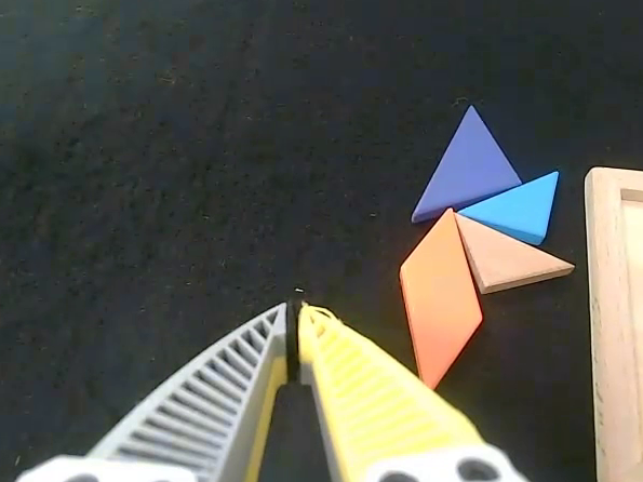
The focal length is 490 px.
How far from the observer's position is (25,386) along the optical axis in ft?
0.589

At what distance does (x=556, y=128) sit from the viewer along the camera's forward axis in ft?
0.715

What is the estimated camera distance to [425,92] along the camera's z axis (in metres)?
0.235

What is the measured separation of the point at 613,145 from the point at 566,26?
78mm

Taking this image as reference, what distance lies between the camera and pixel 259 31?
266 millimetres

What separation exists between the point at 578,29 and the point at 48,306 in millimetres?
276

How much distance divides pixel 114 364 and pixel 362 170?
0.126m

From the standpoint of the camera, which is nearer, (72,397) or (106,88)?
(72,397)

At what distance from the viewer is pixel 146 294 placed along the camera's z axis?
194 mm

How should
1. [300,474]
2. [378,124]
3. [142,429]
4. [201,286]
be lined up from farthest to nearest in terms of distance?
1. [378,124]
2. [201,286]
3. [300,474]
4. [142,429]

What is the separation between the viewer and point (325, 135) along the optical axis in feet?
0.744

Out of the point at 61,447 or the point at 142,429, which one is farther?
the point at 61,447

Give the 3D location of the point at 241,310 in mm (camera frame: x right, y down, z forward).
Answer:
(-30, 26, 187)

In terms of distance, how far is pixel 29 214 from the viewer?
0.218 metres

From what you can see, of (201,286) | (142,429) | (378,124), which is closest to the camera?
(142,429)

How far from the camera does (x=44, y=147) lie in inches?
9.32

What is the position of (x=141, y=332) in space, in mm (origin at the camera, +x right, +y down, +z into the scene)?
(-68, 34, 186)

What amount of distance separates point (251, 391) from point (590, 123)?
0.197 m

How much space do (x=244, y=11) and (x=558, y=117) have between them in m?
0.175

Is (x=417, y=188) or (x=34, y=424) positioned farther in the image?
(x=417, y=188)

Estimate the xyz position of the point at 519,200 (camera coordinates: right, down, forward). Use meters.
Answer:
(0.077, -0.016, 0.192)

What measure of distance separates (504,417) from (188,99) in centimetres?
19.8

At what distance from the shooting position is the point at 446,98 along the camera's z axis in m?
0.232
